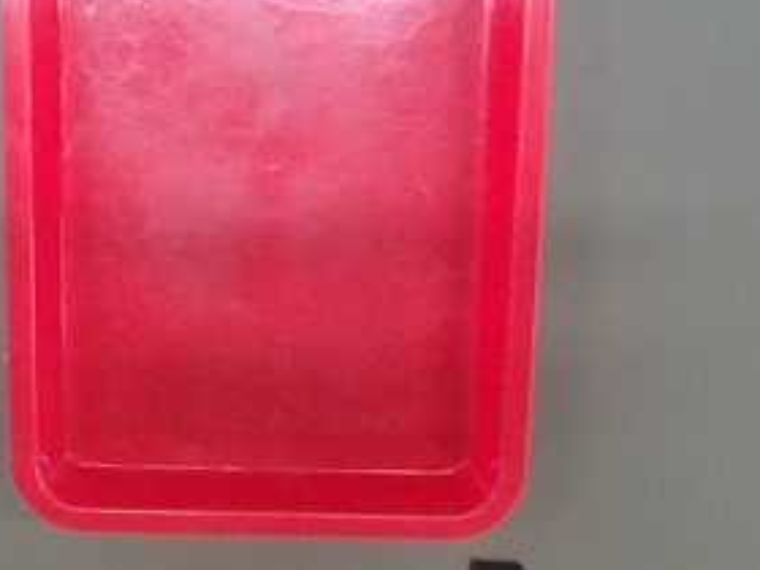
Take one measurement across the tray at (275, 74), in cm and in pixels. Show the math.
Actual size: about 26.3 cm
Opposite edges: (6, 200), (541, 206)
Size in pixels = sqrt((541 - 6)^2 + (206 - 200)^2) = 535 px
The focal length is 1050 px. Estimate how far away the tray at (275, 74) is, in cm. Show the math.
Distance from the camera = focal length * actual size / size in pixels = 1050 * 26.3 / 535 = 51.6 cm
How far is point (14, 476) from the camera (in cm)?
54.1
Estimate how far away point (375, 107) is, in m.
0.536
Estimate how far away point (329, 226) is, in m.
0.546
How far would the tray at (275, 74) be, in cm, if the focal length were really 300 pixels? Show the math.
Distance from the camera = focal length * actual size / size in pixels = 300 * 26.3 / 535 = 14.7 cm
